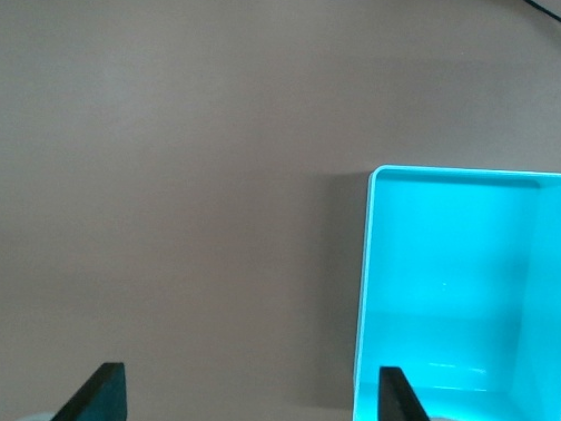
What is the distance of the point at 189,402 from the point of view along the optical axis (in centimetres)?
62.8

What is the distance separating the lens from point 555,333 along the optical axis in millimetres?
508

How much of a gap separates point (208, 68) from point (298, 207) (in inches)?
8.55

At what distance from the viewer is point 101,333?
0.62m

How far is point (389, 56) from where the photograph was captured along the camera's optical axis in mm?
547

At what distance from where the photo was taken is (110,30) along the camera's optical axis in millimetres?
566

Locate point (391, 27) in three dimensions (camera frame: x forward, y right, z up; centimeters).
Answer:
(54.2, 13.9, 23.1)

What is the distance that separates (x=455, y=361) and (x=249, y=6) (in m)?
0.55

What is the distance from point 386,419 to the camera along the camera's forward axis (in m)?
0.13

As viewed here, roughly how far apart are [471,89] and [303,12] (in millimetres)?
235

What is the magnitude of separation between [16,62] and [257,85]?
1.077 feet

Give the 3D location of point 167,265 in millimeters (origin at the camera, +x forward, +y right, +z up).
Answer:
(602, -158, -77)

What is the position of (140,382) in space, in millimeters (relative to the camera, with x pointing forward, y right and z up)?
(628, -206, -253)

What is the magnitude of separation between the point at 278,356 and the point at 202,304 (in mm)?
132

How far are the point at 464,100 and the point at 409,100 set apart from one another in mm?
70

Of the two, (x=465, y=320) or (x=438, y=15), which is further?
(x=465, y=320)

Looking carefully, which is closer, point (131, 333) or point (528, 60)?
point (528, 60)

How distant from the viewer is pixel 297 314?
23.59 inches

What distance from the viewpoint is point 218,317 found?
608mm

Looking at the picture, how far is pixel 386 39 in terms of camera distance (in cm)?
54.5

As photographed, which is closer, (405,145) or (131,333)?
(405,145)
